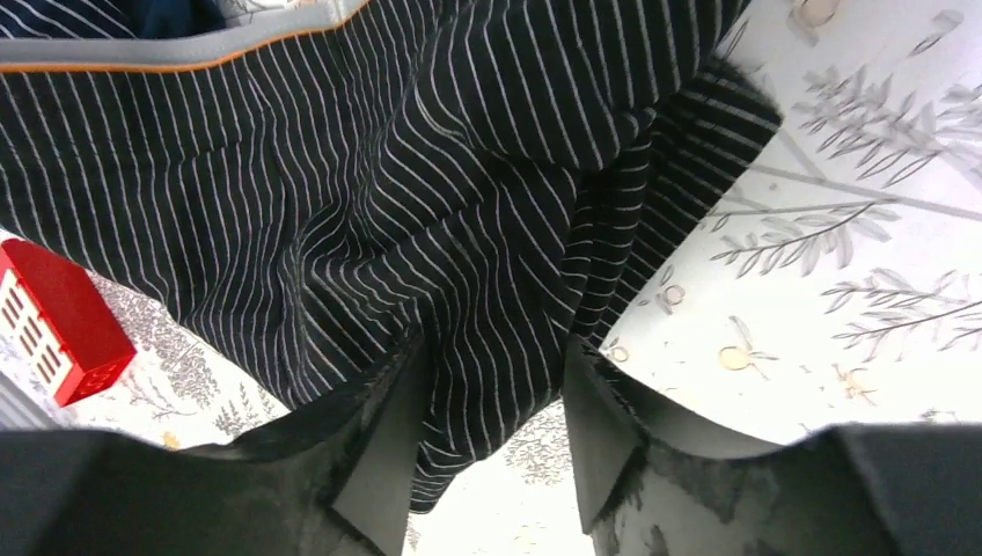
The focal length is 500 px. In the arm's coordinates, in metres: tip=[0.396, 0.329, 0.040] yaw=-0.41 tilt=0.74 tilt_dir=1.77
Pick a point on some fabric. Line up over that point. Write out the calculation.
Fabric: pixel (445, 167)
Going straight down, the gripper lands at: (493, 345)
Gap right in the picture: about -0.007 m
Gap up in the picture: about 0.053 m
Picture right, in the arm's axes = (cos(yaw), sin(yaw)) = (cos(-0.41), sin(-0.41)) = (0.917, -0.399)
Picture up, in the arm's axes = (-sin(yaw), cos(yaw)) = (0.399, 0.917)
Move = gap right * picture right + gap up * picture up = -0.007 * (0.917, -0.399) + 0.053 * (0.399, 0.917) = (0.015, 0.051) m
Goal = tip + move = (0.396, 0.329) + (0.015, 0.051) = (0.411, 0.380) m
Distance to move = sqrt(0.015^2 + 0.051^2) = 0.053 m
Lined up before the move (within 0.02 m)? 0.053 >= 0.02, so no
